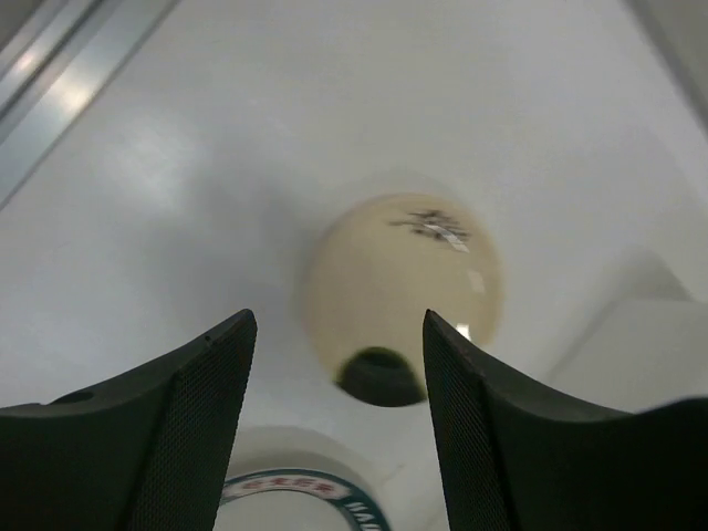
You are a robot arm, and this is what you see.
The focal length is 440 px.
Please compute the straight-line distance between the bowl at (404, 282) and the metal rail at (66, 89). Answer: 24.0 cm.
Is the bowl at (404, 282) less than 20 cm from the camera? Answer: No.
What is the distance between the spot at (226, 328) and the blue-rimmed plate at (299, 491), measured point to point? Answer: 23.7 cm.
Quick sanity check: the metal rail at (66, 89) more than 12 cm out from the camera? Answer: Yes.
